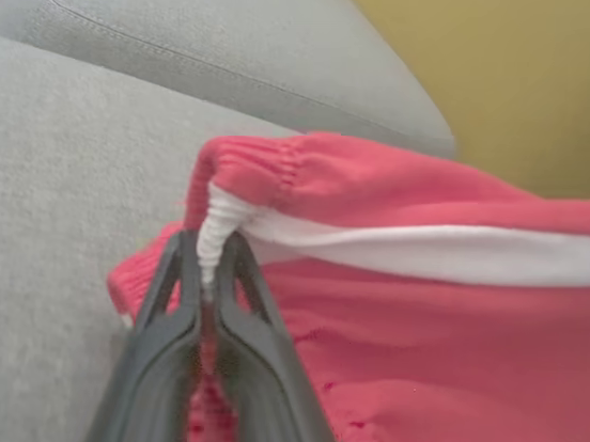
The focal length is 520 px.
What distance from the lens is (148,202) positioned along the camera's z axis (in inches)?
8.68

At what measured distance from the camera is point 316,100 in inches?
21.61

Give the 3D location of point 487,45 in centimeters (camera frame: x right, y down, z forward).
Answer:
(25.8, -24.0, 74.8)

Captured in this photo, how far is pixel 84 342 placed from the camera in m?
0.157

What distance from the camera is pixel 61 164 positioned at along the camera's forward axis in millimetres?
211

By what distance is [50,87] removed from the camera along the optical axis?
25.9cm

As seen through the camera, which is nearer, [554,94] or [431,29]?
[554,94]

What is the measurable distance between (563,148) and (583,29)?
13.9cm

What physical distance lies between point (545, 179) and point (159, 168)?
1.804 feet

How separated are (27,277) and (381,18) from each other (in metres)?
0.929

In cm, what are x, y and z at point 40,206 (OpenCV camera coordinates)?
(-9.7, -0.5, 18.7)

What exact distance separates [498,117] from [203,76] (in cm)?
40.5

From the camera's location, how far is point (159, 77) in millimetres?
466

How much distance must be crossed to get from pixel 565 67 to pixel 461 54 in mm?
166

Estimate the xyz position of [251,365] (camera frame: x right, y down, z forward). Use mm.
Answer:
(-6, 21, 75)

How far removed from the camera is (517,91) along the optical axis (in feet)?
2.271

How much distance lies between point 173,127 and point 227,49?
0.814 ft

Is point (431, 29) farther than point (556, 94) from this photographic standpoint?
Yes

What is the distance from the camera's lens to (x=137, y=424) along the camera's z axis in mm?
63

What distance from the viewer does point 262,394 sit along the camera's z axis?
0.071 metres
